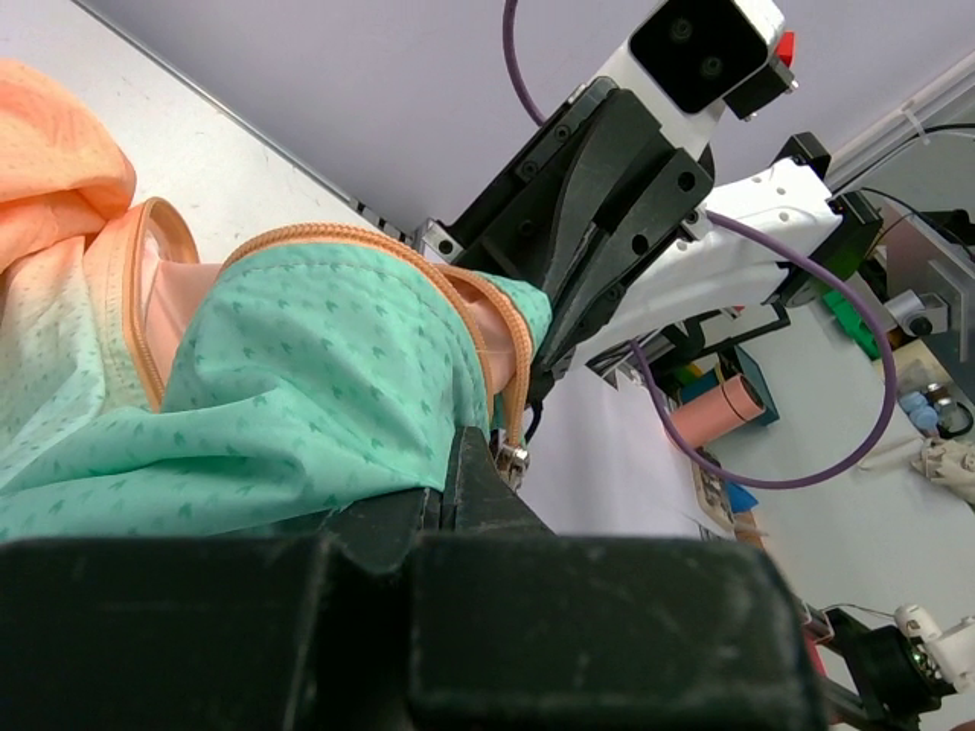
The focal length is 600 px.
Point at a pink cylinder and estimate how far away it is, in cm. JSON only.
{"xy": [733, 402], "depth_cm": 85.0}
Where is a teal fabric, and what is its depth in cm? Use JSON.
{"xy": [326, 379], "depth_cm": 10.0}
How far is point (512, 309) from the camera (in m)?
0.166
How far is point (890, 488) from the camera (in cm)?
205.8
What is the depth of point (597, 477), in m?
0.692
